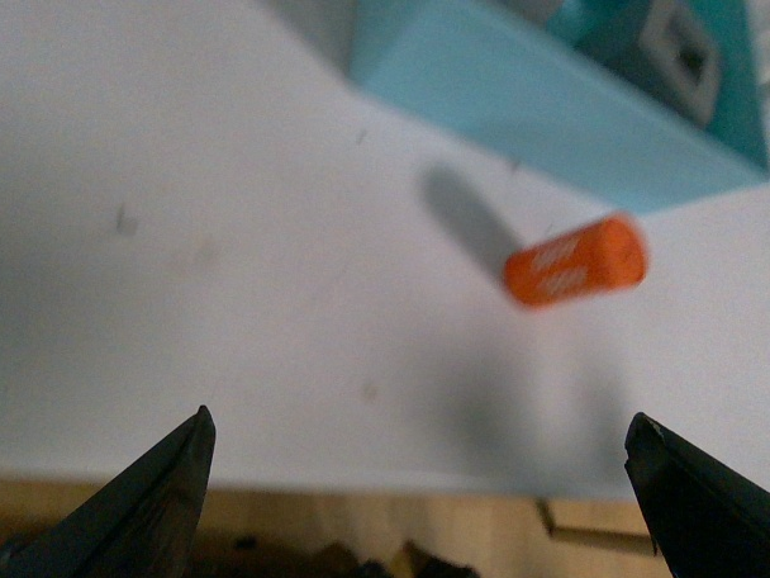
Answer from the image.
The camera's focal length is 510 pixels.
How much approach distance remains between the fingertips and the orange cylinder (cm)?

20.2

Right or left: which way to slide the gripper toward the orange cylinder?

right

